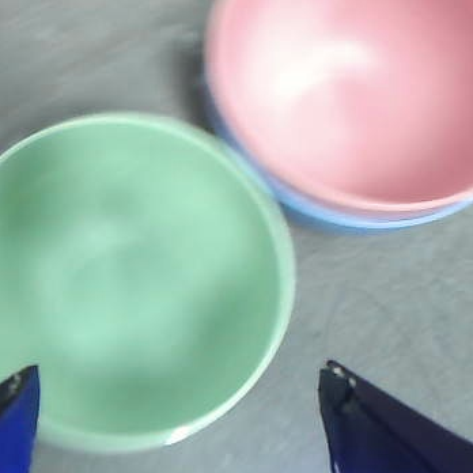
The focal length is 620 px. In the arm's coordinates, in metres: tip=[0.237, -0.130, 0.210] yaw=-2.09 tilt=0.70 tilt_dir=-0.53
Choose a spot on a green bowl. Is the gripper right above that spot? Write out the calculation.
Green bowl: pixel (112, 257)
Spot straight below the gripper: (182, 453)
Error right in the picture: about -0.039 m
Error up in the picture: about 0.102 m
Picture right, in the arm's axes = (cos(yaw), sin(yaw)) = (cos(-2.09), sin(-2.09)) = (-0.496, -0.868)
Picture up, in the arm's axes = (-sin(yaw), cos(yaw)) = (0.868, -0.496)
Move = error right * picture right + error up * picture up = -0.039 * (-0.496, -0.868) + 0.102 * (0.868, -0.496) = (0.108, -0.017) m
Target = tip + move = (0.237, -0.130) + (0.108, -0.017) = (0.345, -0.147) m
Length of the move = sqrt(0.108^2 + (-0.017)^2) = 0.109 m
Lined up (within 0.02 m)? 0.109 >= 0.02, so no
